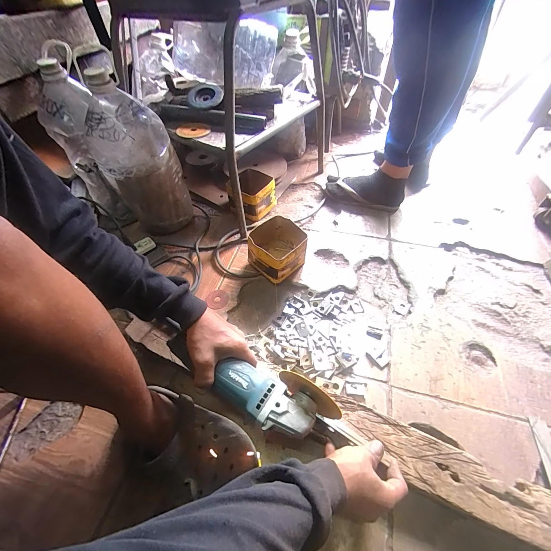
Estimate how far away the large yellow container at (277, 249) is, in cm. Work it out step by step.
Edge pixels: (255, 269), (298, 226)
Actual size ≈ 15.1 cm
Size in pixels = sqrt((298 - 255)^2 + (269 - 226)^2) = 61 px
Focal length ≈ 260 px
Distance from the camera = focal length * actual size / size in pixels = 260 * 15.1 / 61 = 64.4 cm
